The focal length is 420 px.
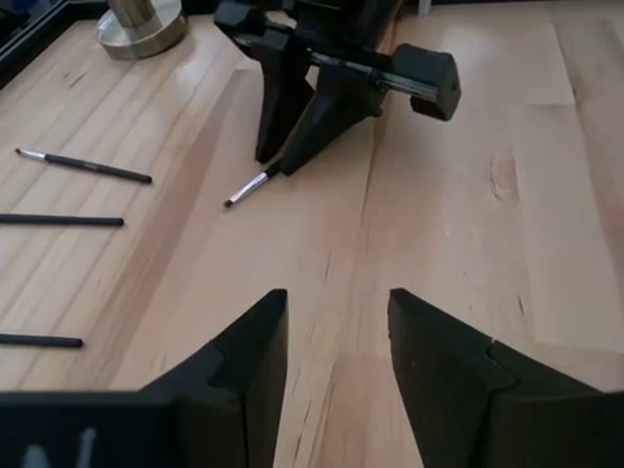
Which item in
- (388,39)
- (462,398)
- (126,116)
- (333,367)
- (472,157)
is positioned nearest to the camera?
(462,398)

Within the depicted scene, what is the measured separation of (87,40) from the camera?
0.465m

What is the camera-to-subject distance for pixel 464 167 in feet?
0.912

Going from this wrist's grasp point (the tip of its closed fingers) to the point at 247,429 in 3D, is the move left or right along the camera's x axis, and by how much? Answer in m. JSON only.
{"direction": "left", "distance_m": 0.017}

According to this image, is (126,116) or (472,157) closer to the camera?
(472,157)

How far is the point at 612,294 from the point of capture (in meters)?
0.212

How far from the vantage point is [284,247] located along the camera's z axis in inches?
9.97

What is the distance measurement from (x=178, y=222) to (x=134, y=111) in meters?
0.151

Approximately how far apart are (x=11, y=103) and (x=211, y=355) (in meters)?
0.455

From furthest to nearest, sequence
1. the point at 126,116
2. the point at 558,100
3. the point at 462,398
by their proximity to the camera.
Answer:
the point at 126,116
the point at 558,100
the point at 462,398

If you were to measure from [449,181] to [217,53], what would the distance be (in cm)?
26.9

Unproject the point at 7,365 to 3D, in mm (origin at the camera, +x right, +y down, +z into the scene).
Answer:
(-167, 72, 223)

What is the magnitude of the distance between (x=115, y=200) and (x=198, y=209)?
0.217 ft

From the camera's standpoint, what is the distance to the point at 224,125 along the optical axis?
1.104ft

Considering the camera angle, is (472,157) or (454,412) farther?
(472,157)

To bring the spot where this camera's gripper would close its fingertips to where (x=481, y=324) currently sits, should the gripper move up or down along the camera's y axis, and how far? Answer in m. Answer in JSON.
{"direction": "down", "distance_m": 0.025}

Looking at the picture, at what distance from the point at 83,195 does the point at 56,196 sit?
0.023m

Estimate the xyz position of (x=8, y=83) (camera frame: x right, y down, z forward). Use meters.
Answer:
(-0.314, -0.155, 0.424)

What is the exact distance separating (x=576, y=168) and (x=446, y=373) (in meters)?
0.249

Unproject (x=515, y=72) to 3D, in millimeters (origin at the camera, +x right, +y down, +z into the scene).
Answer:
(161, -128, 337)

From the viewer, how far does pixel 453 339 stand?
7.7cm

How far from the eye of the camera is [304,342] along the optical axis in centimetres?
21.4

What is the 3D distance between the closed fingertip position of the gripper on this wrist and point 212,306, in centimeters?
14.0

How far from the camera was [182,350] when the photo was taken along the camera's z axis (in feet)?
0.717

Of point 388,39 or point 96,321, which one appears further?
point 388,39

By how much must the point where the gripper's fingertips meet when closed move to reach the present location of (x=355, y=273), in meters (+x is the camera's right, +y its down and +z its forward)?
(0.017, 0.002, 0.127)

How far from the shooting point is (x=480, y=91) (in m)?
0.327
